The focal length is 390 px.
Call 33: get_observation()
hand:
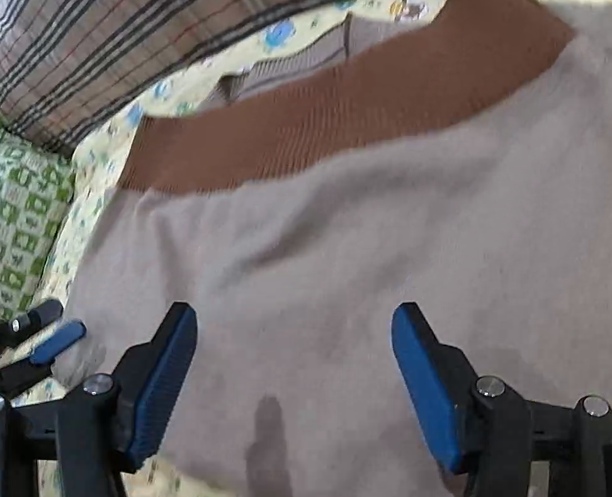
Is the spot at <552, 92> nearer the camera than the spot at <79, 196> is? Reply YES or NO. YES
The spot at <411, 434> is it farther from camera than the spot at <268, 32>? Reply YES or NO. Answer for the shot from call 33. NO
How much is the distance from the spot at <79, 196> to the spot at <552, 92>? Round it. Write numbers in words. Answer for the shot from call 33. Sixty-seven centimetres
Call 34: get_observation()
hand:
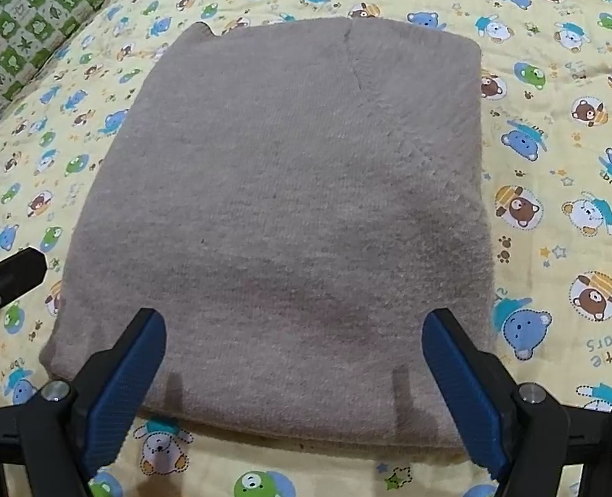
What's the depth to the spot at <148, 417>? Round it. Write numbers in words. Eighteen centimetres
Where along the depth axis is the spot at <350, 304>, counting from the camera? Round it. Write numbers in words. Sixteen centimetres
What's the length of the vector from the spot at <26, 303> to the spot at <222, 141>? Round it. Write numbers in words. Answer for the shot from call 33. Fifty-three centimetres
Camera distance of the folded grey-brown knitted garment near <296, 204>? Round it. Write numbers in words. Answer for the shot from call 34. Seventeen centimetres
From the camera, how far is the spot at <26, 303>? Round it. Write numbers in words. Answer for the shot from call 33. Fifty-five centimetres
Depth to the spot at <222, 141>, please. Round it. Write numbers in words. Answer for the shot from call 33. Twenty-nine centimetres
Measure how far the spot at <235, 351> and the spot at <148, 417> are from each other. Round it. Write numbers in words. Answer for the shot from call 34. Seven centimetres
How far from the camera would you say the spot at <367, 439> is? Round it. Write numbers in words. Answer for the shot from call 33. Fifteen centimetres
